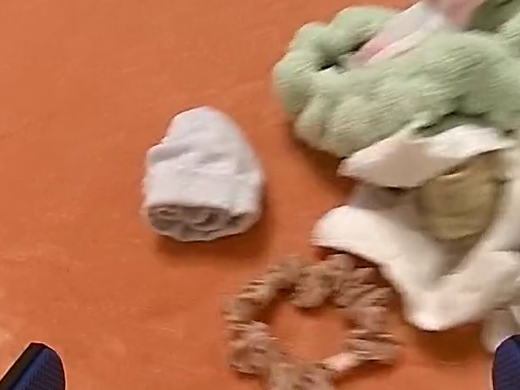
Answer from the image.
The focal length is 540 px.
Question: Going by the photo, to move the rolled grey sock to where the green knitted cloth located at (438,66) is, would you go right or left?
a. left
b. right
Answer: b

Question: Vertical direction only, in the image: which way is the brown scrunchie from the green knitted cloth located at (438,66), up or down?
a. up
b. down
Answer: b

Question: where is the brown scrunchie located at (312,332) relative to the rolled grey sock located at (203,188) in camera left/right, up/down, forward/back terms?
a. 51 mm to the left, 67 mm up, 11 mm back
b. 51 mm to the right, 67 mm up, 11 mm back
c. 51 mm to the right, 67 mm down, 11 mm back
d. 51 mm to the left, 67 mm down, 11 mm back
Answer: c

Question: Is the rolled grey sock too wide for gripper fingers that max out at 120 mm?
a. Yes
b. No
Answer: b

